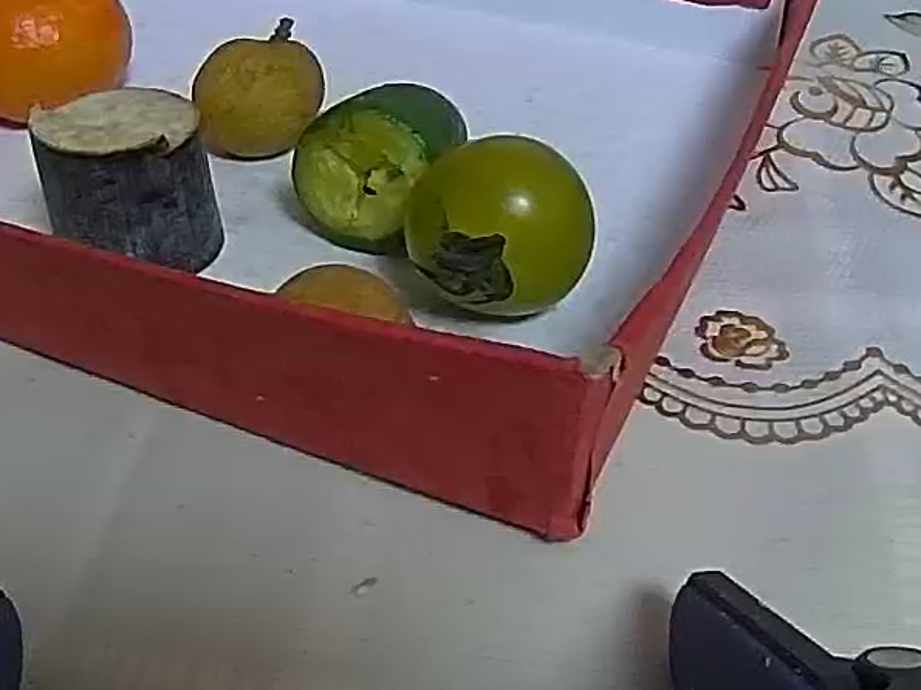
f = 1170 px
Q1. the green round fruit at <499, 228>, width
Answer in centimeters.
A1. around 3.3 centimeters

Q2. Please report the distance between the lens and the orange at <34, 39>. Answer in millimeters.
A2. around 270 millimeters

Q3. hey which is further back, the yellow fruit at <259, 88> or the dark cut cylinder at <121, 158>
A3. the yellow fruit

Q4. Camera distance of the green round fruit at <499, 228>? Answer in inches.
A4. around 7.8 inches

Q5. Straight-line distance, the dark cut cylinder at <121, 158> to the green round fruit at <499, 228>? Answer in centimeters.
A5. around 7.0 centimeters

